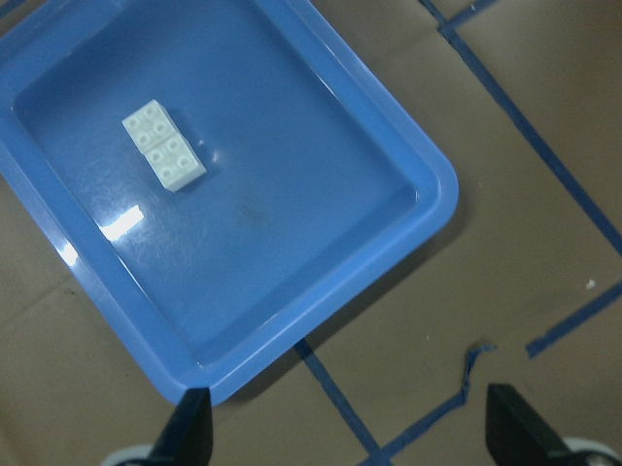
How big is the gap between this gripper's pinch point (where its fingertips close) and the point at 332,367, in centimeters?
18.8

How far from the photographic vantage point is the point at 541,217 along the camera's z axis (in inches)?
13.36

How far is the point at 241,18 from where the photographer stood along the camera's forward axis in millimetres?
373

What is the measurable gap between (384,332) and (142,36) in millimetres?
314

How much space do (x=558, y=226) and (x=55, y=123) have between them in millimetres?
411

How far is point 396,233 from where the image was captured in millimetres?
327

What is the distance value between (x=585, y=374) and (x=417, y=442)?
0.132 m

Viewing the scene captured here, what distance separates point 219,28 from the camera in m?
0.374

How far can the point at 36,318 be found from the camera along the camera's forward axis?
366 mm

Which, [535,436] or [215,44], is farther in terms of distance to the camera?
[215,44]

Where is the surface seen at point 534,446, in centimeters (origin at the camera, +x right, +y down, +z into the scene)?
(5.6, 5.4, 11.3)

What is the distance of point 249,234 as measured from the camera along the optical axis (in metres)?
0.356

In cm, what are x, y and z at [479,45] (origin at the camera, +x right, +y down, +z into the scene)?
(13.1, -14.8, 35.5)

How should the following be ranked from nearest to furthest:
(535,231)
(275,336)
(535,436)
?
1. (535,436)
2. (275,336)
3. (535,231)

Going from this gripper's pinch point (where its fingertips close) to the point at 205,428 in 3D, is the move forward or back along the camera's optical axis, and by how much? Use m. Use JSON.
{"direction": "back", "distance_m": 0.021}

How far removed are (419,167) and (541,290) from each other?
5.09 inches

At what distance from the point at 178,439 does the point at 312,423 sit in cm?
24.7

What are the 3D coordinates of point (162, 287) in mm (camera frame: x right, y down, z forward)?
(-119, 43, 358)

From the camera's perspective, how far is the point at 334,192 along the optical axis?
35.3cm

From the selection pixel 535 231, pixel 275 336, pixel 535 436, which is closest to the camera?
pixel 535 436

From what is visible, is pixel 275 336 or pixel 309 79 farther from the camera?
pixel 309 79

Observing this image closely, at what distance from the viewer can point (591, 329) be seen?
0.329 m

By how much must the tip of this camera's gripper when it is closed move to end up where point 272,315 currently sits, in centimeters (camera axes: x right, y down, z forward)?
(-4.3, 0.6, 18.8)

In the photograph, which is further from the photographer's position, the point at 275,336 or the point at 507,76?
the point at 507,76

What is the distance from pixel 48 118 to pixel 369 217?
0.926 feet

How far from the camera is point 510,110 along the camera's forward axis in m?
0.348

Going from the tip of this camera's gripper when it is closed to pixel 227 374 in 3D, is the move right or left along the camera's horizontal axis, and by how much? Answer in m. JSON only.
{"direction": "left", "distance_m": 0.072}
